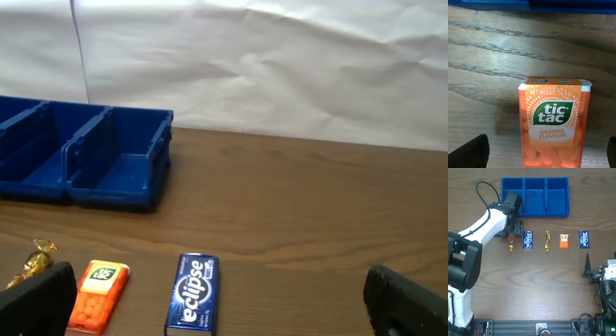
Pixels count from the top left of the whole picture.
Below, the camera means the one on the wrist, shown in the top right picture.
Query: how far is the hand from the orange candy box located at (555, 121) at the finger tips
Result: 20 mm
